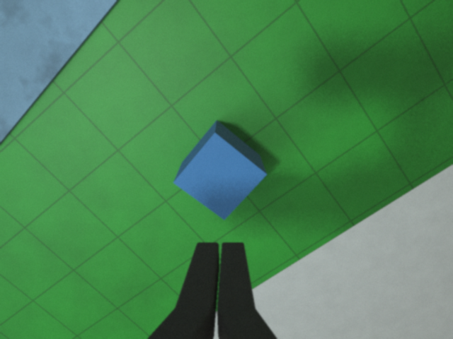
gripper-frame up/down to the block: Up 0.9 centimetres.
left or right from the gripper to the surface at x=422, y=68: Right.
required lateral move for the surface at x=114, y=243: Left.
